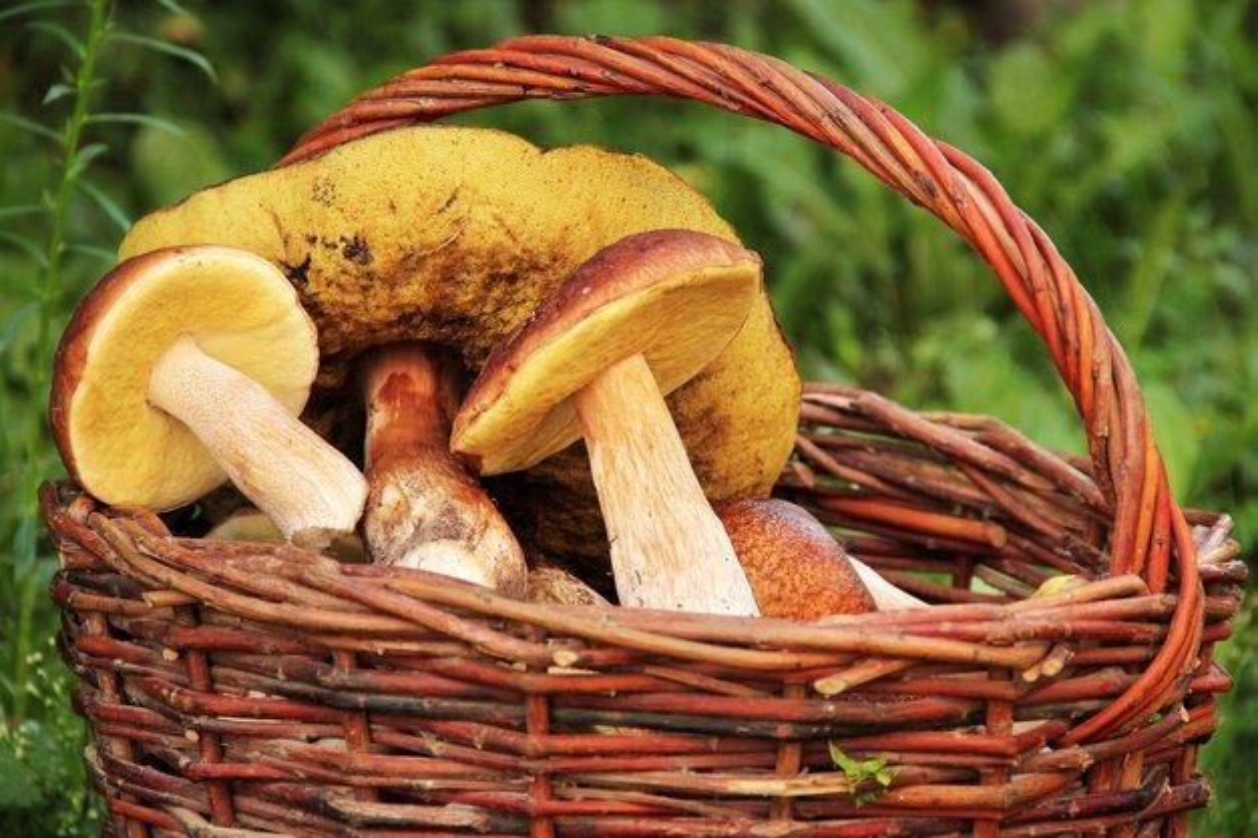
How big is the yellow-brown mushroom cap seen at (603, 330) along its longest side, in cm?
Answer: 7.9 cm.
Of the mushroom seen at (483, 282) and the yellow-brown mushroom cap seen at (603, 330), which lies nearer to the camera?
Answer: The yellow-brown mushroom cap.
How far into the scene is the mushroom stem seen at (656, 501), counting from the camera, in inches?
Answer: 21.7 in.
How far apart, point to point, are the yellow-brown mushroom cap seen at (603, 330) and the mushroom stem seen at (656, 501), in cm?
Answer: 4.9 cm.
